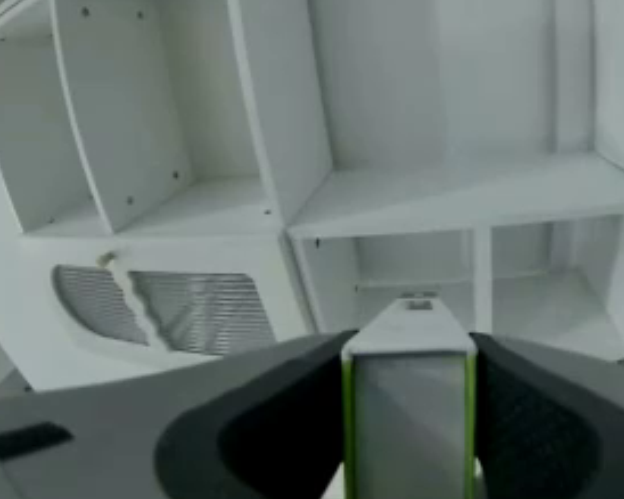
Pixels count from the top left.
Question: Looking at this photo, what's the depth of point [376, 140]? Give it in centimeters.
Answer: 60.3 cm

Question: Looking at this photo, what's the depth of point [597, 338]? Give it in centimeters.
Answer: 45.0 cm

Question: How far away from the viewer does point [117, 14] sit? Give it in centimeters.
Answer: 50.9 cm

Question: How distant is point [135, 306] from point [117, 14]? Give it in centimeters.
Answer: 50.8 cm

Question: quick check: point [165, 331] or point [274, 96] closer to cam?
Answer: Point [274, 96]

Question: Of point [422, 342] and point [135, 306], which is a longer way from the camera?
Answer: Point [135, 306]

